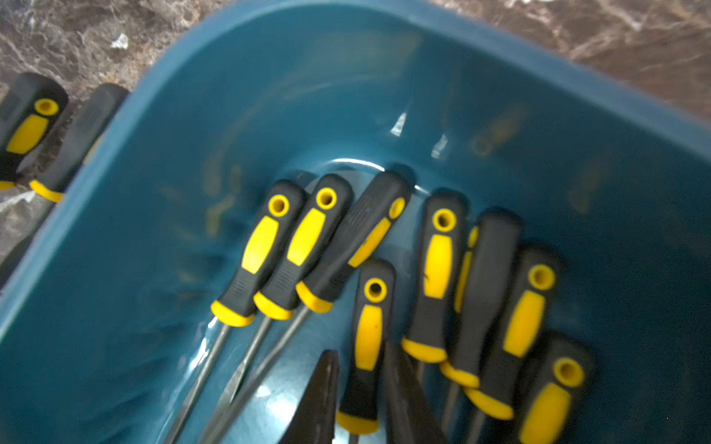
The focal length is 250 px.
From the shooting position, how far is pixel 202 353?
0.366ft

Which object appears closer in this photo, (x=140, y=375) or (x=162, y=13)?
(x=140, y=375)

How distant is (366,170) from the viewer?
112 millimetres

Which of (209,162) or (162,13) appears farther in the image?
(162,13)

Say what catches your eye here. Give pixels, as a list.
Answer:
- storage box (346, 77)

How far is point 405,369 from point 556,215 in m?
0.068

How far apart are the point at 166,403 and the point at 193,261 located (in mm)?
67

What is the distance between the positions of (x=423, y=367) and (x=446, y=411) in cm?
1.7

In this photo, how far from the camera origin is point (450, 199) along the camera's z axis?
0.324 ft

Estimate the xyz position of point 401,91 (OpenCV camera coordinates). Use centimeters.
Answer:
(1.4, -3.5, 7.1)

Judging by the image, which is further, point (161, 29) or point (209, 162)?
point (161, 29)

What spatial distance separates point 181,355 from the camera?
0.108 meters

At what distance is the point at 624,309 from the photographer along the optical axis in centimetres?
8.1

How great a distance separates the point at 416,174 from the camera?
10.6 centimetres

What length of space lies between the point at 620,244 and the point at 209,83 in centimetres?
12.1

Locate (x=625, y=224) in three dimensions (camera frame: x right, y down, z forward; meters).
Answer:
(0.073, 0.001, 0.067)

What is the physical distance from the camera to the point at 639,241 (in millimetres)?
67

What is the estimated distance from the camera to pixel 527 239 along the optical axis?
0.098 meters
